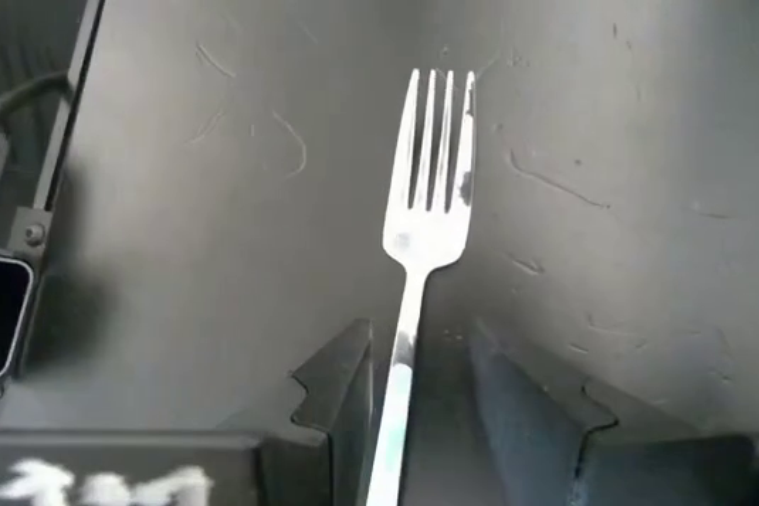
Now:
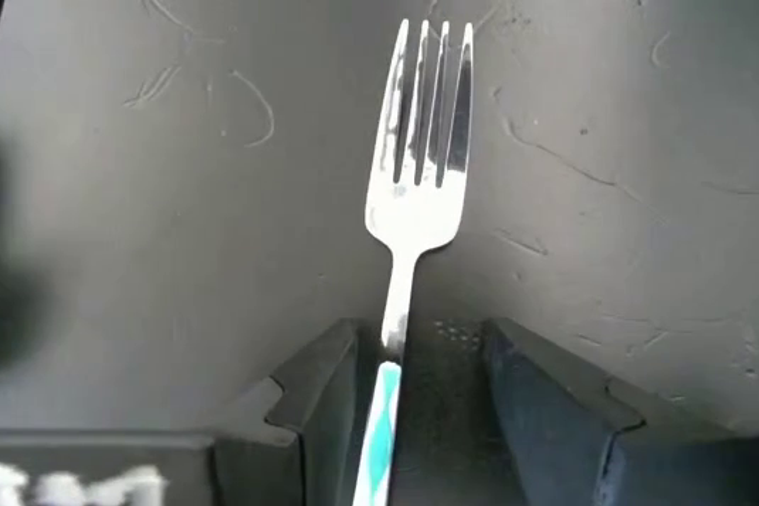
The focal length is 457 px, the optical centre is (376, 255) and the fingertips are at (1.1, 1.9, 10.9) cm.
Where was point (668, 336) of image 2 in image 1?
[652, 346]
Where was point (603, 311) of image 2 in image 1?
[592, 322]
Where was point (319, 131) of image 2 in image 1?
[345, 163]
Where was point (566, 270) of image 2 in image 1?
[560, 285]
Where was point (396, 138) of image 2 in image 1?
[410, 170]
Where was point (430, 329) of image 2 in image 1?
[438, 337]
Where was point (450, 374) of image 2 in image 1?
[455, 376]
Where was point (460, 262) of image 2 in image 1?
[465, 278]
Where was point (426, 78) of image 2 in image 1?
[435, 119]
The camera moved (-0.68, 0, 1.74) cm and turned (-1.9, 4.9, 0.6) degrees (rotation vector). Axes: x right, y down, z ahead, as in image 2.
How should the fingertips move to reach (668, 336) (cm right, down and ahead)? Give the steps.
Same point in image 1: (652, 346)
Lens distortion: small
Without the rotation = (652, 346) rotated by (1.9, -4.9, -0.6) degrees = (601, 324)
Disparity in x = 601 − 668 = -67 px
Pixels from centre = 601 − 376 = 225 px
Depth = (focal length × move right − pixels from centre × move ahead) / disparity = (457 × (-0.68) − 225 × 1.74) / (-67) = (-310.76 − 391.5) / (-67) = -702.26 / (-67) = 10.5 cm
Right of the camera = (x − centre x) × depth / focal length = (668 − 376) × 10.5 / 457 = 6.7 cm
Down from the camera = (y − centre y) × depth / focal length = (336 − 255) × 10.5 / 457 = 1.9 cm
Offset = (right, down, depth) − fingertips = (6.7, 1.9, 10.5) − (1.1, 1.9, 10.9) = (5.6, 0.0, -0.4) cm
If I closed now, would that point be between the fingertips? no
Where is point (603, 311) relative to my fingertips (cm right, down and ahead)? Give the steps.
Same point in image 1: (592, 322)
Lens distortion: small
Without the rotation = (592, 322) rotated by (1.9, -4.9, -0.6) degrees = (546, 303)
Disparity in x = 546 − 603 = -57 px
Pixels from centre = 546 − 376 = 170 px
Depth = (focal length × move right − pixels from centre × move ahead) / disparity = (457 × (-0.68) − 170 × 1.74) / (-57) = (-310.76 − 295.8) / (-57) = -606.56 / (-57) = 10.6 cm
Right of the camera = (x − centre x) × depth / focal length = (603 − 376) × 10.6 / 457 = 5.3 cm
Down from the camera = (y − centre y) × depth / focal length = (311 − 255) × 10.6 / 457 = 1.3 cm
Offset = (right, down, depth) − fingertips = (5.3, 1.3, 10.6) − (1.1, 1.9, 10.9) = (4.2, -0.6, -0.3) cm
If I closed now, would that point be between the fingertips? maybe
